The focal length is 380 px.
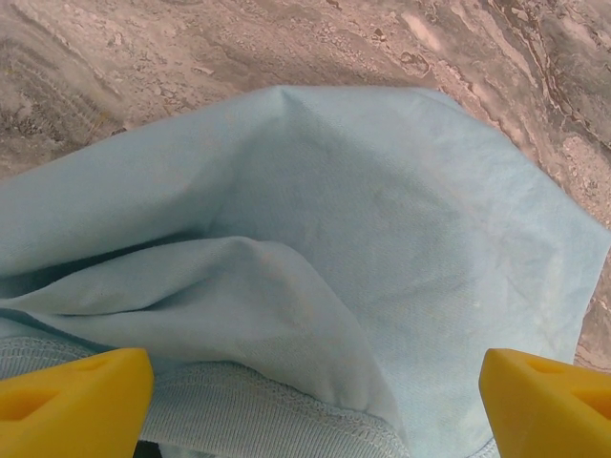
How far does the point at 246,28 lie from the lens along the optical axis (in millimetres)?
202

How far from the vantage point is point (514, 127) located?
0.852 feet

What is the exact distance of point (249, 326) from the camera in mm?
114

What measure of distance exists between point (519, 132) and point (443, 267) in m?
0.171

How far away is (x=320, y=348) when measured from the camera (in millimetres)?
112

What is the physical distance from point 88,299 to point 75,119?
10.0 cm

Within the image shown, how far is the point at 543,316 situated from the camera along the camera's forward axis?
0.562 feet

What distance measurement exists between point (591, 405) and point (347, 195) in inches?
3.82

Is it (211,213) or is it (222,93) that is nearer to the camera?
(211,213)

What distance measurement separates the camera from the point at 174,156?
120 mm

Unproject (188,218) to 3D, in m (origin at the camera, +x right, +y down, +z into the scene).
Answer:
(-0.042, -0.004, 0.129)

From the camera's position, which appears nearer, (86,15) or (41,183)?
(41,183)

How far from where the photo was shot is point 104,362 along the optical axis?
82 mm

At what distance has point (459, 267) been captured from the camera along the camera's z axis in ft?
0.481

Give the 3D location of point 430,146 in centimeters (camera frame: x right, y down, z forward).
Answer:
(5.1, -3.6, 16.0)

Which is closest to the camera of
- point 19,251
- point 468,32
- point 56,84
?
point 19,251

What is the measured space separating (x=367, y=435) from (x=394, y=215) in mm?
78

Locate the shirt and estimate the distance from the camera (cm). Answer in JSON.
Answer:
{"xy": [363, 219], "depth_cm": 14.7}
